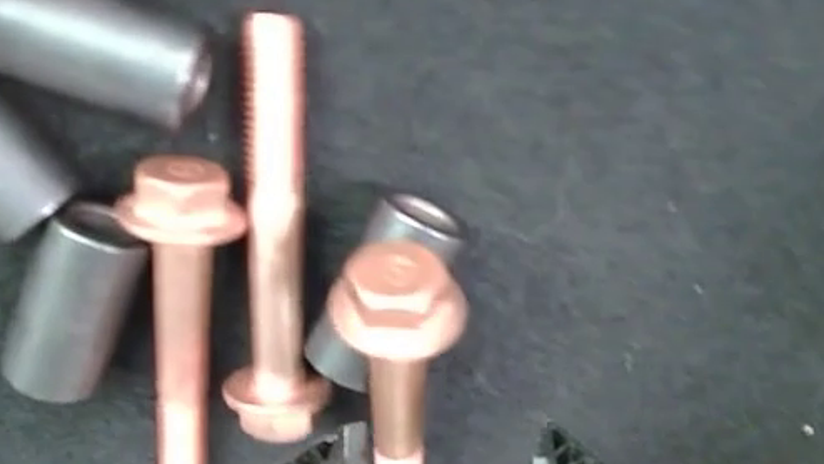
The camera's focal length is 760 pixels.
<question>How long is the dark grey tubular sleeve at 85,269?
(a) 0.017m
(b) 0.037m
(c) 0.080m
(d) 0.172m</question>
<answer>(b)</answer>
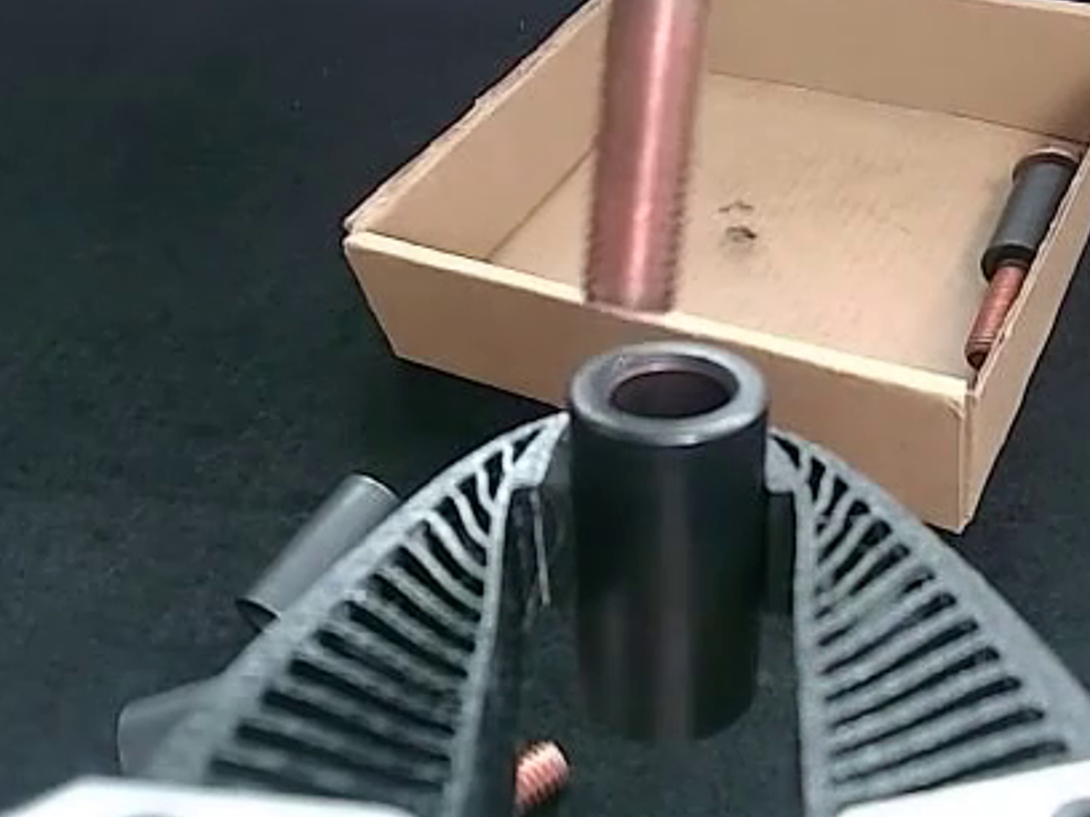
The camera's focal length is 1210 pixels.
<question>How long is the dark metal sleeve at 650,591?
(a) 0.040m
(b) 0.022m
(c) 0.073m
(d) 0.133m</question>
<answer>(a)</answer>
